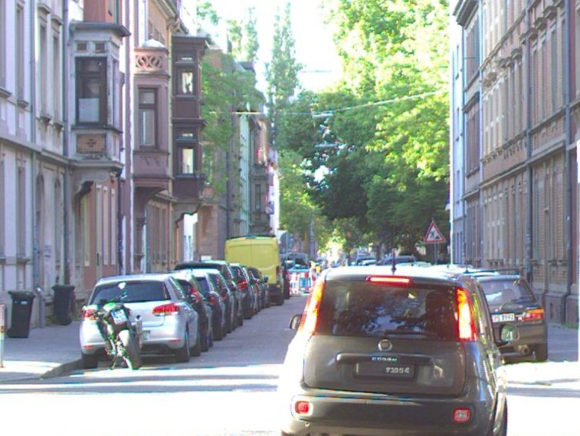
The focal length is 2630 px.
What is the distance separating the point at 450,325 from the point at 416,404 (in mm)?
654

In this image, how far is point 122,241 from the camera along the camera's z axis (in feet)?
245

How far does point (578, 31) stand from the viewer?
64531mm

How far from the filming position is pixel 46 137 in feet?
181

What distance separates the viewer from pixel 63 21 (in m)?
59.9

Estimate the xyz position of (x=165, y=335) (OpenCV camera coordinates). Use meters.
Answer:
(-1.98, 1.86, 42.08)

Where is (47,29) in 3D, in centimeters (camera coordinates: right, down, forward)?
(-523, -404, 5726)

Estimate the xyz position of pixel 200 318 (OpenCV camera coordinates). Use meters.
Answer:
(-1.45, 1.62, 42.51)

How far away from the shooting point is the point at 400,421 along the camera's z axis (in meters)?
18.9

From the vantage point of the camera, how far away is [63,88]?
6002 centimetres

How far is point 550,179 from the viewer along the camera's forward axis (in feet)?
240

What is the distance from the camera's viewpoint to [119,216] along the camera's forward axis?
240 feet

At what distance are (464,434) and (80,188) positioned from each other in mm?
44775

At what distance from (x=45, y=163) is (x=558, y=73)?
19.2m

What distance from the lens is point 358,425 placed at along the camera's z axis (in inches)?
745

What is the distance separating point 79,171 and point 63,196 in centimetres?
251
